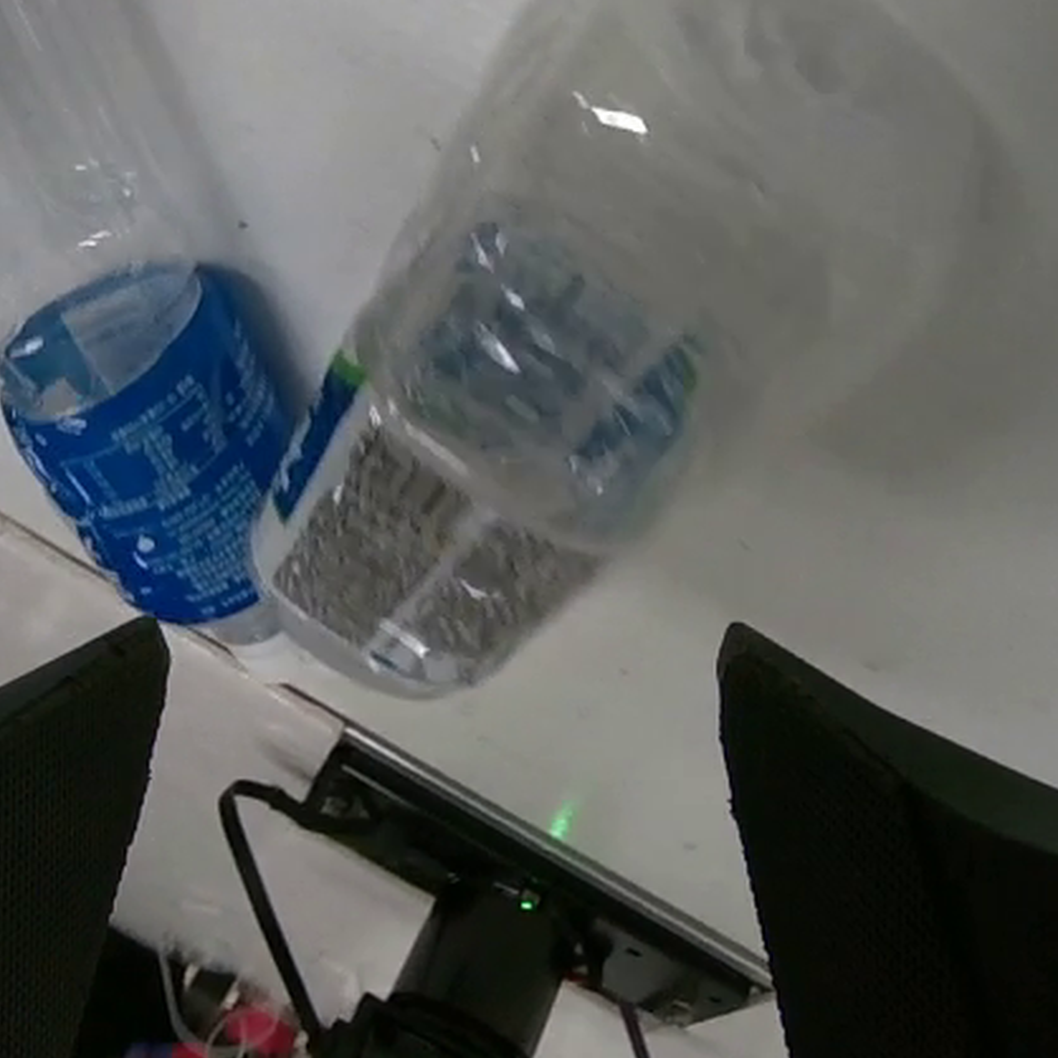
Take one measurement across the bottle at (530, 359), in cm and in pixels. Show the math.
Physical size ≈ 15.6 cm
Endpoints: (279, 611), (880, 10)
Size in pixels = sqrt((880 - 279)^2 + (611 - 10)^2) = 850 px
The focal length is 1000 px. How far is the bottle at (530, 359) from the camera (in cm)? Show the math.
Distance = focal length * physical size / size in pixels = 1000 * 15.6 / 850 = 18.4 cm
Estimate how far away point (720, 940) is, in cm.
40.0
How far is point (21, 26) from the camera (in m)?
0.21
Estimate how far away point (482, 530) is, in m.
0.17
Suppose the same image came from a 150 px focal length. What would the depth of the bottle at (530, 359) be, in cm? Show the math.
Distance = focal length * physical size / size in pixels = 150 * 15.6 / 850 = 2.8 cm
